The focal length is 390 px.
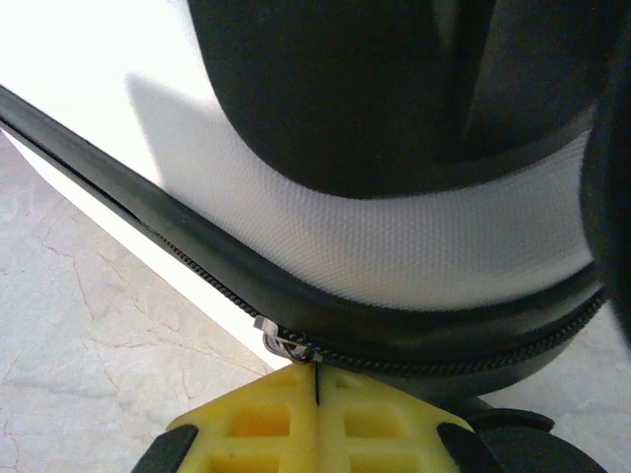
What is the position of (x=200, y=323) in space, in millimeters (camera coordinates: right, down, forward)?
(-61, 48, 216)

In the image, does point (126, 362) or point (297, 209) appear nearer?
point (297, 209)

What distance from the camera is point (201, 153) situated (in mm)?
76

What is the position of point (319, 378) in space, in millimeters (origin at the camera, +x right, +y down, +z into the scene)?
(2, 29, 81)

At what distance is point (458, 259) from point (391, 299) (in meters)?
0.014

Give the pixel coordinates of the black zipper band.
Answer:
[198, 258]

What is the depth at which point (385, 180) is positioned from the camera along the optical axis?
0.060m

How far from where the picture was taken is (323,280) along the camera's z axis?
0.073m

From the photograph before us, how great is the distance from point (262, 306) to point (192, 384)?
0.131m

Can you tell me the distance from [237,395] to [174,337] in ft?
0.500

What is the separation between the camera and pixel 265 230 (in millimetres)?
75

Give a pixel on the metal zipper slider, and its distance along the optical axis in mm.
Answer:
(281, 343), 86 mm

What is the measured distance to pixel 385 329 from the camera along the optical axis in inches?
2.91

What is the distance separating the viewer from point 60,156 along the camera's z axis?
0.408 feet

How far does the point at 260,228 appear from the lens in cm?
7.6

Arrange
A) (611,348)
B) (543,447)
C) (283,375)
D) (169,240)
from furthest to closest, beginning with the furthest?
(611,348)
(543,447)
(169,240)
(283,375)

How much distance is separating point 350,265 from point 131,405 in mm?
170

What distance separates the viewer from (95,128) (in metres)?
0.103

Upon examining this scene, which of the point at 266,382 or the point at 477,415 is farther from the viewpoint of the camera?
the point at 477,415
